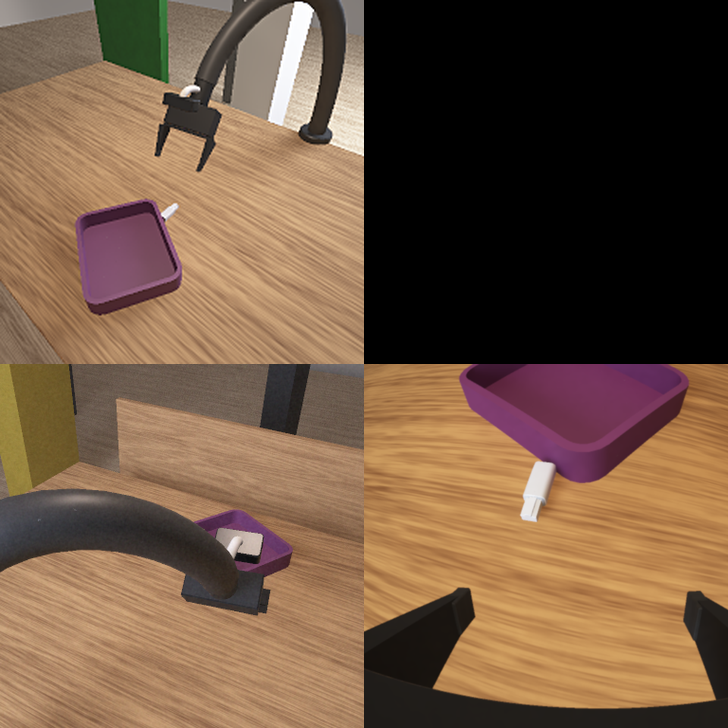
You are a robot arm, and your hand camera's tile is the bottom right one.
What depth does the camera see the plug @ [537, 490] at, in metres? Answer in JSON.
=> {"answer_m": 0.198}
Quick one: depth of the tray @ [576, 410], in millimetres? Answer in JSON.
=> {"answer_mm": 242}
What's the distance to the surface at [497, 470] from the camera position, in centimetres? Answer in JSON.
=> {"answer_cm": 22.8}
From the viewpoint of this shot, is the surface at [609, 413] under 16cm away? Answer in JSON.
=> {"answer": false}
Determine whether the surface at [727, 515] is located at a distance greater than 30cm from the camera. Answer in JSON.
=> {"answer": false}
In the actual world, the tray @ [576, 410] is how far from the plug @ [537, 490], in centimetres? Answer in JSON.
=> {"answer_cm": 10.5}
